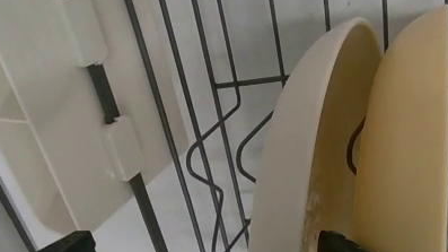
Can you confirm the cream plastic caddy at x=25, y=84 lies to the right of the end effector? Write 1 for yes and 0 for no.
0
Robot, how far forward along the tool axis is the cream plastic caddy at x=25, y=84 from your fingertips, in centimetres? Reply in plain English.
The fingertips would draw level with the cream plastic caddy at x=25, y=84 after a forward move of 6.5 cm.
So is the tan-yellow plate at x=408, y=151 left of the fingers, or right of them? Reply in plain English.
To center on the tan-yellow plate at x=408, y=151, the arm must translate right.
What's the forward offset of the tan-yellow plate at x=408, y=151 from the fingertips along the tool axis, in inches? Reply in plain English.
Looking down the gripper's axis, the fingertips are behind the tan-yellow plate at x=408, y=151 by 0.3 in.
